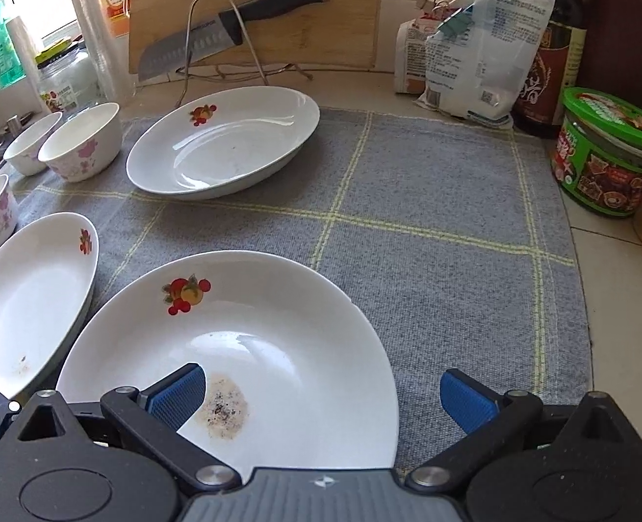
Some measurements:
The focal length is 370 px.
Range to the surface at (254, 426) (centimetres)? I'd estimate 16.5 cm.
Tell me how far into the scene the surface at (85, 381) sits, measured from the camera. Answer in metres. Maybe 0.169 m.
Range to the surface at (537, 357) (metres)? Maybe 0.174 m.
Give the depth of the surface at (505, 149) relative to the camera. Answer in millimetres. Close to 299 mm.
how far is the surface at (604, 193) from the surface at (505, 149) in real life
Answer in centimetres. I get 10.5 cm.
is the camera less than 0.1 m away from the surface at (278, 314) No.
